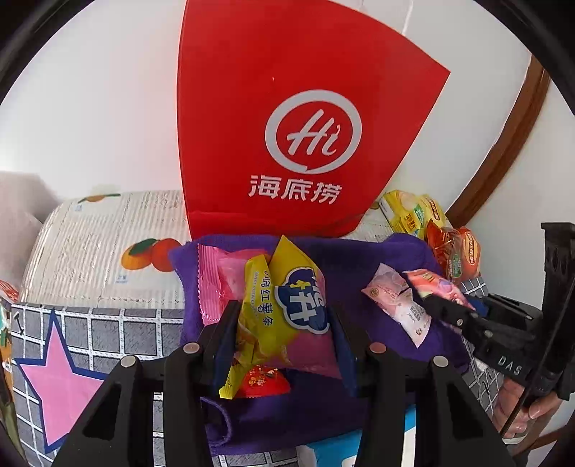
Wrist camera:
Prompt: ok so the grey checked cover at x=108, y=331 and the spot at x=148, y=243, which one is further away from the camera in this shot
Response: The spot at x=148, y=243

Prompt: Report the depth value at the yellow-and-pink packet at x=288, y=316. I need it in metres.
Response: 0.094 m

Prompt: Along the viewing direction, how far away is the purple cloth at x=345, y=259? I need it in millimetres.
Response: 272 mm

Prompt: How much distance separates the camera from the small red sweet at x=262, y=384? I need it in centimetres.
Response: 16.5 cm

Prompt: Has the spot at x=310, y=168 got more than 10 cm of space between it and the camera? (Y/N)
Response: Y

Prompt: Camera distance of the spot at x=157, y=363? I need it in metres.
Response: 0.068 m

